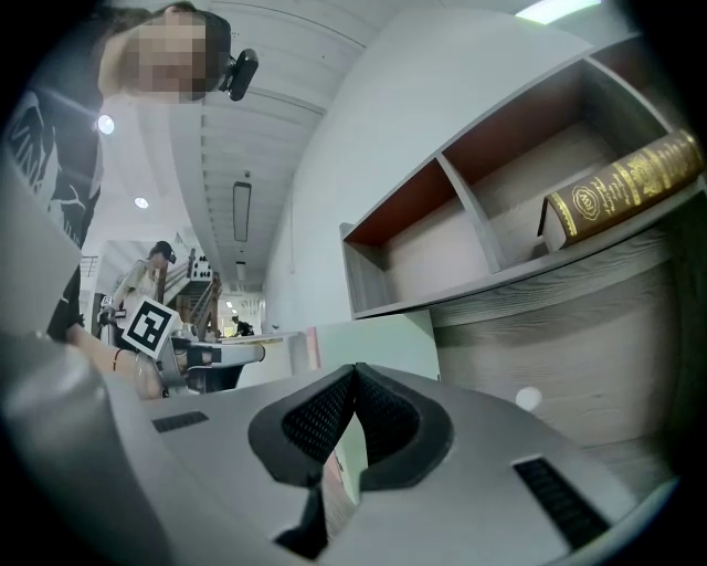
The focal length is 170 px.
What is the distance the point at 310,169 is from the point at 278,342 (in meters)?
1.302

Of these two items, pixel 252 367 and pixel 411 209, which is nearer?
pixel 411 209

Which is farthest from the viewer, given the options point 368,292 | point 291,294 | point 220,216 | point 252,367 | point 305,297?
point 220,216

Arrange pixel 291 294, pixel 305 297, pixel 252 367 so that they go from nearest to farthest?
pixel 252 367 → pixel 305 297 → pixel 291 294

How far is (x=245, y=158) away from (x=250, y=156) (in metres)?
0.061

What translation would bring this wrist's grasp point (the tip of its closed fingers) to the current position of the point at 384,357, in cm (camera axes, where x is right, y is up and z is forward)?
(5.8, -7.2, 16.0)

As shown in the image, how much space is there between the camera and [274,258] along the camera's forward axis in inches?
101.87

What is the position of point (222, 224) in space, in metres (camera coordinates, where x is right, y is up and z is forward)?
(-2.168, 0.960, 2.244)

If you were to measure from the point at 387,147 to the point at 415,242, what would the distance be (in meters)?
0.390

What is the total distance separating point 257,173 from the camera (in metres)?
1.618

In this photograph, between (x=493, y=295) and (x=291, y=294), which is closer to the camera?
(x=493, y=295)

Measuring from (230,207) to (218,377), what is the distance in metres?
2.695

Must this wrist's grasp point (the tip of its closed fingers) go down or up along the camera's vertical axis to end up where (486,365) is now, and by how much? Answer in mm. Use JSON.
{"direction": "down", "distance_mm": 105}

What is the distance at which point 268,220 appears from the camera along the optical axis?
8.071 feet

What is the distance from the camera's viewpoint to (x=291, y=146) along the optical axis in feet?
4.677

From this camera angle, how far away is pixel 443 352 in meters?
0.333

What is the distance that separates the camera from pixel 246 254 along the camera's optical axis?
3.219 m

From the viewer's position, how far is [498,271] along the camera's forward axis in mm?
157

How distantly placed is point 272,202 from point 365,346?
8.398 ft

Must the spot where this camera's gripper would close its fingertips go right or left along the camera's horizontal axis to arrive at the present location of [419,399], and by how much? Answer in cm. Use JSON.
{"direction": "right", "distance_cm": 3.5}

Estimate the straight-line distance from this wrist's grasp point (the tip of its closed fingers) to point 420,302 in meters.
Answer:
0.180

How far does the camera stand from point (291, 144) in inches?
55.09

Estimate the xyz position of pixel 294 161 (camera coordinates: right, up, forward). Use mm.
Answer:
(-694, 1398, 1616)

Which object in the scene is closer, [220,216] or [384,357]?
[384,357]

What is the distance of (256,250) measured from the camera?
10.361ft

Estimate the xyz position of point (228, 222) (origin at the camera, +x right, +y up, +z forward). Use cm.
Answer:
(-205.3, 98.5, 224.7)

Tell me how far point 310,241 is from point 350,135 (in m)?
0.679
